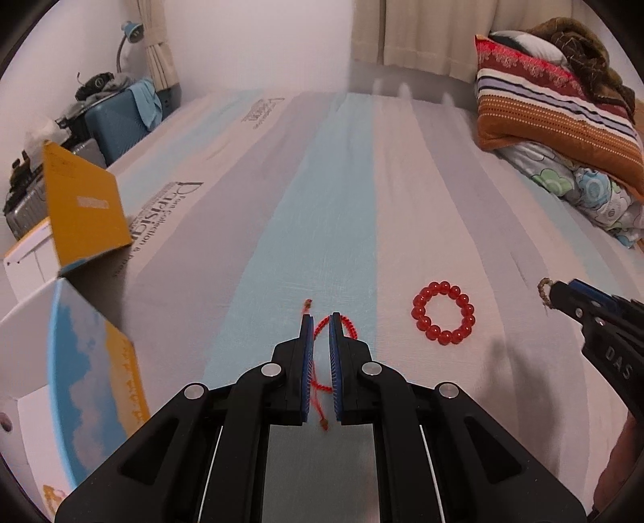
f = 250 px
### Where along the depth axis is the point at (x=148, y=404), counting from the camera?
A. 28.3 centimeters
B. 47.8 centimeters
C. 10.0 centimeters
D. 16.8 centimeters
D.

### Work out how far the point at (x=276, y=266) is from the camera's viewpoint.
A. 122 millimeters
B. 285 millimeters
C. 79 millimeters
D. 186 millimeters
B.

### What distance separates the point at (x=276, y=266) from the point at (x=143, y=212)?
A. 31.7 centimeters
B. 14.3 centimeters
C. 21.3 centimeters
A.

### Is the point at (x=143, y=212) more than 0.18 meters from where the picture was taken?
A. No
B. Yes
B.

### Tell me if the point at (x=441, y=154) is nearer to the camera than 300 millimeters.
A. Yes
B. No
B.

